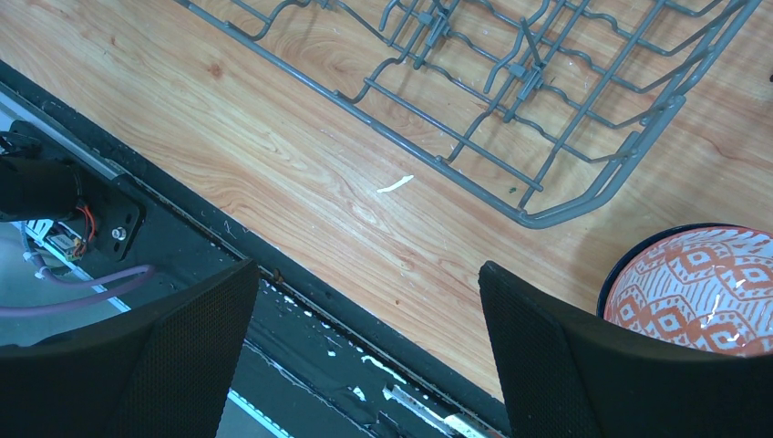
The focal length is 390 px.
**How far away along the pointing direction is the orange patterned bowl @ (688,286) from the gripper fingertips (millimetres)? Use a full sentence.**
The fingertips would come level with the orange patterned bowl after a forward move of 52 mm.

**I'm aiming for the orange patterned bowl: left or right from here? Use a full sentence.**
To reach the orange patterned bowl, the hand has to go right.

